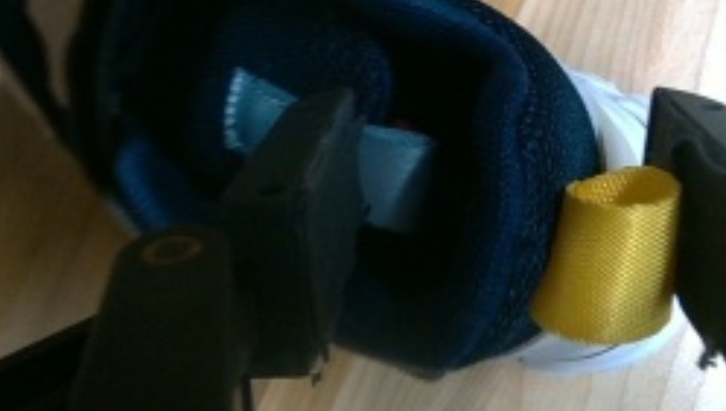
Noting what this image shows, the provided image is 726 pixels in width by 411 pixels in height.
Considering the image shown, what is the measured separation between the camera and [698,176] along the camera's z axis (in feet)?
0.282

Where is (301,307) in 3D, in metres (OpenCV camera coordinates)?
(-0.007, 0.013, 0.083)

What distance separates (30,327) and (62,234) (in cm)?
3.7

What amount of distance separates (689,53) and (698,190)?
115 millimetres

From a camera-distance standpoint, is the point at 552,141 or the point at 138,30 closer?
the point at 552,141

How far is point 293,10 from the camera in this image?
0.119 meters

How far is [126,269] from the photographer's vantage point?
7.4 cm

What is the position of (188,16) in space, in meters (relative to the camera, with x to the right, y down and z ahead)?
(-0.033, -0.037, 0.125)

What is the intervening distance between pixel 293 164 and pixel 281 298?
17 mm

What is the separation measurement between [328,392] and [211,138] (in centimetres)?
12.1

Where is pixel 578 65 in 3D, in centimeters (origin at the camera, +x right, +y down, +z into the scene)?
(6.8, -4.4, 19.0)

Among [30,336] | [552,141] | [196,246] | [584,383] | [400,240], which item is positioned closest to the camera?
[196,246]

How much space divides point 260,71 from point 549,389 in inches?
5.36

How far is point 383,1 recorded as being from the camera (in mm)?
106

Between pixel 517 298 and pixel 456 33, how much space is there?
0.044 metres

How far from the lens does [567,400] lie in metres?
0.195

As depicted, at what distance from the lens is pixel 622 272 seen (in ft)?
0.294

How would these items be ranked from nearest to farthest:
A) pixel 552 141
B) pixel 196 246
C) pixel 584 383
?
pixel 196 246
pixel 552 141
pixel 584 383

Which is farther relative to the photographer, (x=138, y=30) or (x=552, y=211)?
(x=138, y=30)

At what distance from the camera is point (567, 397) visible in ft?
0.641

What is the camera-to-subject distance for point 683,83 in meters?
0.180

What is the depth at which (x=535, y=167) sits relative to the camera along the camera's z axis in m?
0.095

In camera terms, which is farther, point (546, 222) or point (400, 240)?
point (400, 240)
